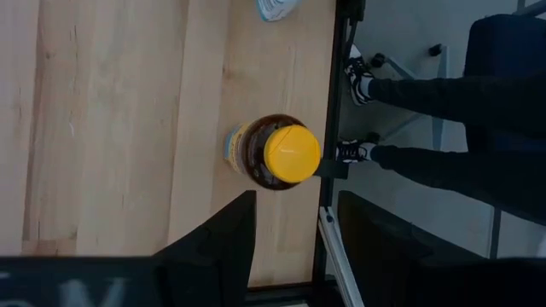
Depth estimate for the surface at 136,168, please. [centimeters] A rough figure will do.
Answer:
31 centimetres
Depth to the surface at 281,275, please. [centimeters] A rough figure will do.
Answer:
38 centimetres
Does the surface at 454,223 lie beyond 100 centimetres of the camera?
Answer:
Yes
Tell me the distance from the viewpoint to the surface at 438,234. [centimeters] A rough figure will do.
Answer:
165 centimetres
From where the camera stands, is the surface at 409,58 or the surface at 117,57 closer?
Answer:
The surface at 117,57
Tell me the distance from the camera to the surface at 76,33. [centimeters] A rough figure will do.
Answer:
28 centimetres
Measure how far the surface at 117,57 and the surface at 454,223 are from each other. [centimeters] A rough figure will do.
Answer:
197 centimetres
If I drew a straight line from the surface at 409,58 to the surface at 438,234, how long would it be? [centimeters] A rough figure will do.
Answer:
105 centimetres
